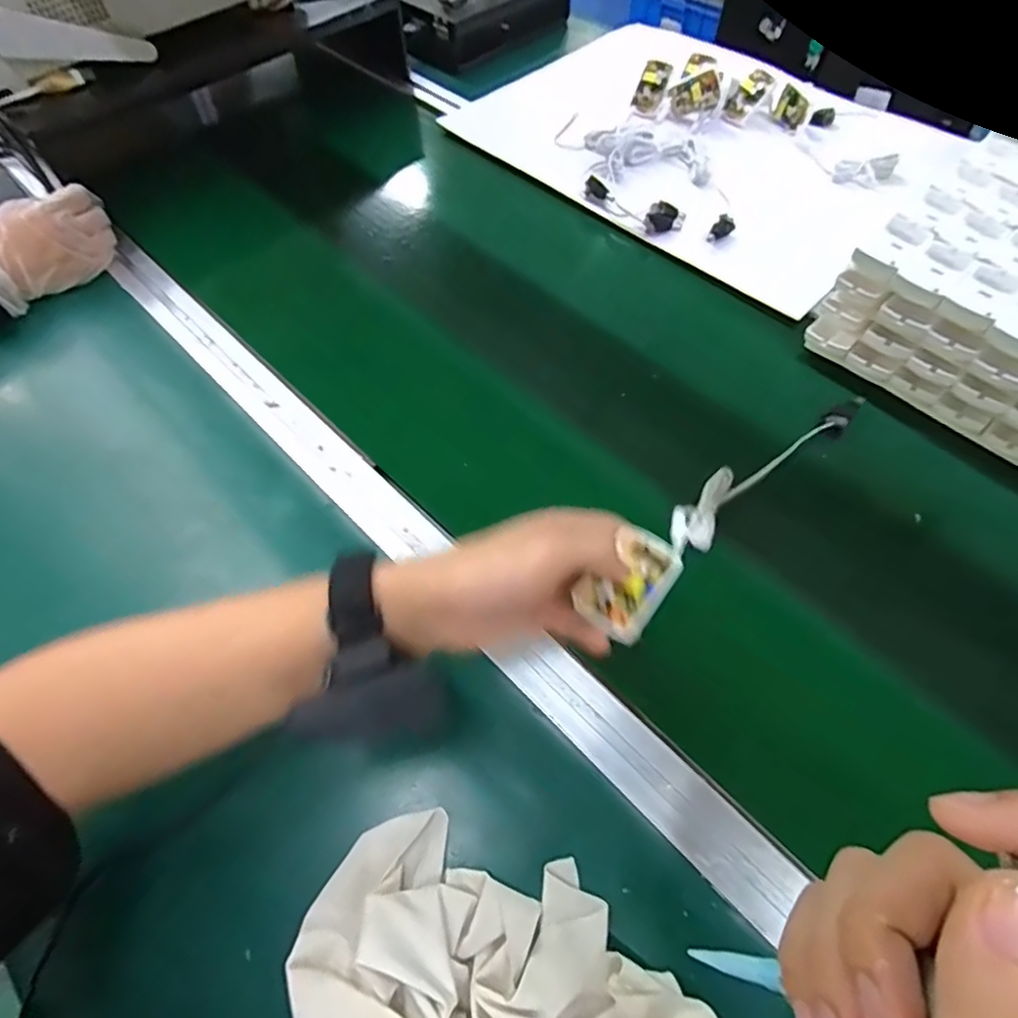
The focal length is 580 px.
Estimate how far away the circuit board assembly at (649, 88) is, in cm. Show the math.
Opposite edges: (662, 61), (641, 114)
Actual size ≈ 7.3 cm
Apparent size = √((662 - 641)² + (114 - 61)²) = 57 px
Distance from the camera = focal length × actual size / apparent size = 580 × 7.3 / 57 = 74.3 cm
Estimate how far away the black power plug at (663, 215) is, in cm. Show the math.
Opposite edges: (643, 218), (684, 218)
Actual size ≈ 4.3 cm
Apparent size = 684 - 643 = 41 px
Distance from the camera = focal length × actual size / apparent size = 580 × 4.3 / 41 = 60.8 cm
